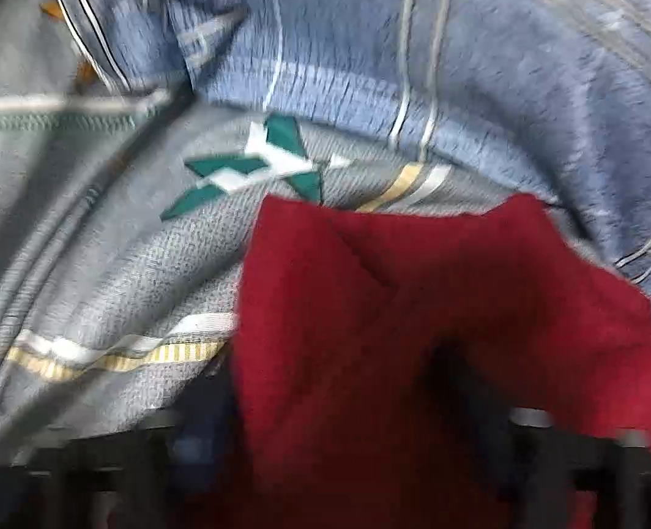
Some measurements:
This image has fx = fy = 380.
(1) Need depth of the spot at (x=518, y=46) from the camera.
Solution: 12.0 cm, roughly.
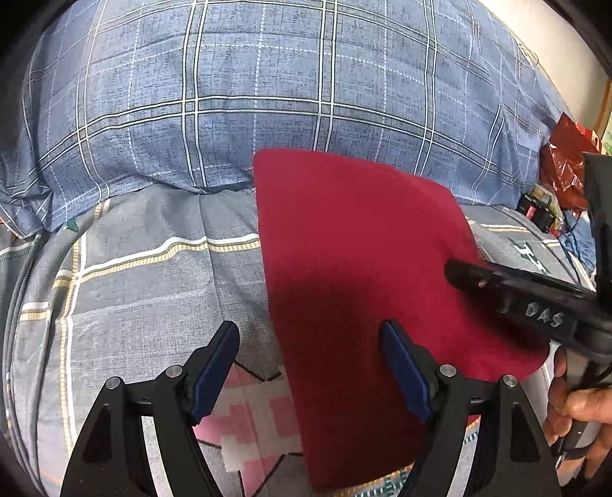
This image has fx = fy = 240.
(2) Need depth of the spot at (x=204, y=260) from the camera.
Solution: 18.4 cm, roughly.
